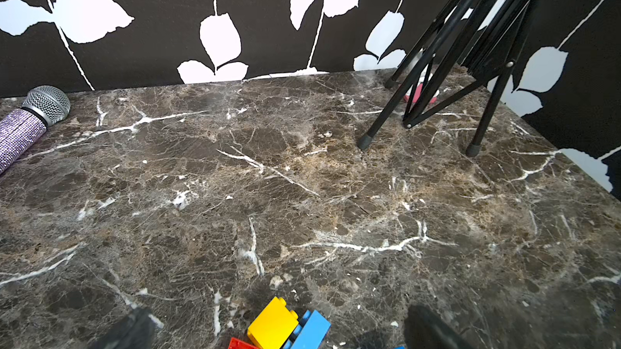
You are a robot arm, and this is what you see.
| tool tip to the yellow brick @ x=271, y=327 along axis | 9 cm. |
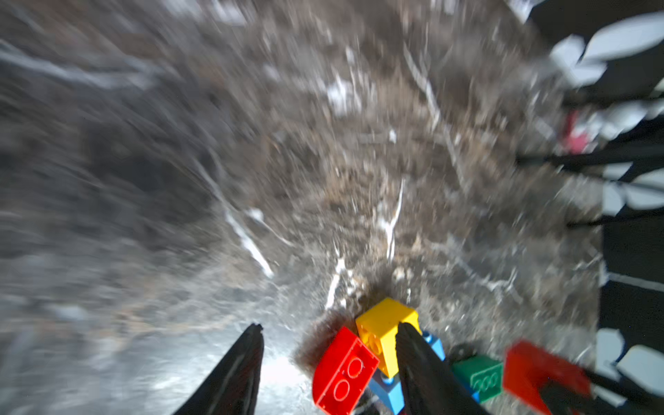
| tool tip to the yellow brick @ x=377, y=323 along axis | 6 cm. |
